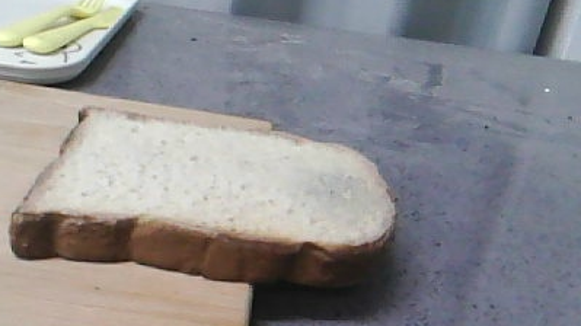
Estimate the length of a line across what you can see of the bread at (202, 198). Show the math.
True span ≈ 13.5 cm
Endpoints: (36, 180), (393, 220)
Span in pixels = √((393 − 36)² + (220 − 180)²) = 359 px
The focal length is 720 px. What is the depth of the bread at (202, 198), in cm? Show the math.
Distance = focal length × true span / span in pixels = 720 × 13.5 / 359 = 27.1 cm
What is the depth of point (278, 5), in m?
0.724
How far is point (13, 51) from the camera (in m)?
0.498
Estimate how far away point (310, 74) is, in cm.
55.5
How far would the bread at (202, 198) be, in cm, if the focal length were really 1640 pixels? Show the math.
Distance = focal length × true span / span in pixels = 1640 × 13.5 / 359 = 61.7 cm
